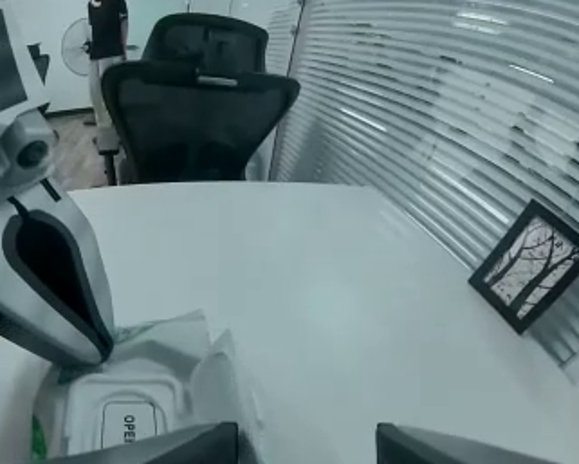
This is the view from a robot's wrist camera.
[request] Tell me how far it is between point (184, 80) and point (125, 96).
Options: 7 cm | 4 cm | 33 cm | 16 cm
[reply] 16 cm
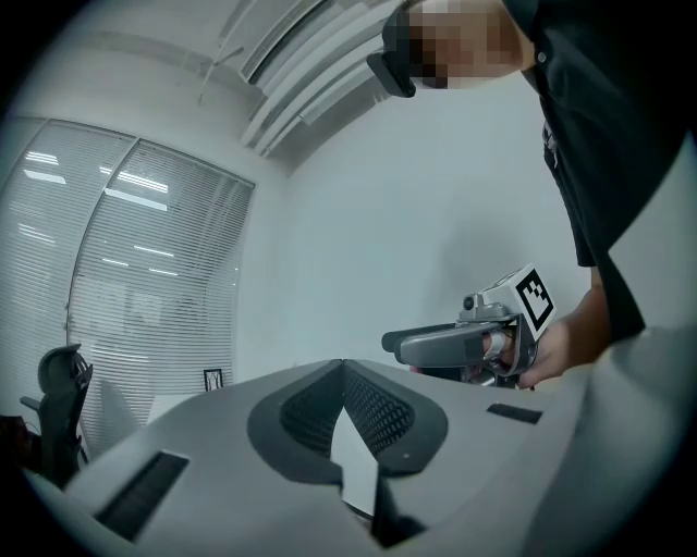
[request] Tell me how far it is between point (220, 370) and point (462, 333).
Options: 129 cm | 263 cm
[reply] 129 cm
